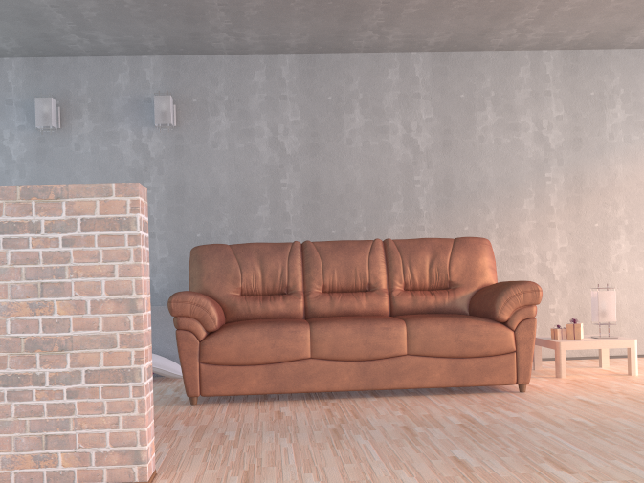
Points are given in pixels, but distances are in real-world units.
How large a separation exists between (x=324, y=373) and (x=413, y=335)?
56cm

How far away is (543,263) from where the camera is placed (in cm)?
675

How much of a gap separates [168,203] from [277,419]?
9.15 ft

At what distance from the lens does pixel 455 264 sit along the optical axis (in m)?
5.66

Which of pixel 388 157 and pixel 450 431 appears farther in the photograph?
pixel 388 157

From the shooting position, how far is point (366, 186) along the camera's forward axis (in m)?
6.69

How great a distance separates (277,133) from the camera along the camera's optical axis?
6661mm

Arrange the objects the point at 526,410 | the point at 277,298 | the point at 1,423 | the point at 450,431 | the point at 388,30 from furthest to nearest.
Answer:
the point at 388,30
the point at 277,298
the point at 526,410
the point at 450,431
the point at 1,423

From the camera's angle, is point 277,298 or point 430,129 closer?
point 277,298

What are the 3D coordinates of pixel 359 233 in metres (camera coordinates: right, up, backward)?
(0.29, 0.06, -6.67)

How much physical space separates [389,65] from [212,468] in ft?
14.2

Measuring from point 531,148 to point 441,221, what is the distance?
93 centimetres

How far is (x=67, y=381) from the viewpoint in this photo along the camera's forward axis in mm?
2900

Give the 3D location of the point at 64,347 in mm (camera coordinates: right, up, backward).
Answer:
(-887, -366, -2907)

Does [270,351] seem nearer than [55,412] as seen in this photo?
No

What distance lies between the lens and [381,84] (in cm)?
673

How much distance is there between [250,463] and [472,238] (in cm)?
301

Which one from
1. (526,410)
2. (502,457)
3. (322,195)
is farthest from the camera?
(322,195)

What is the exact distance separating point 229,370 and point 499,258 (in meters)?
2.78

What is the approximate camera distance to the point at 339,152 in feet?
21.9

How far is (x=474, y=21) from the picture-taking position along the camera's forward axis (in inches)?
236

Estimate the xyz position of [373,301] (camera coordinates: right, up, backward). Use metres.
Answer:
(0.34, -0.39, -5.50)

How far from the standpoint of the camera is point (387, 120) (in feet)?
22.1
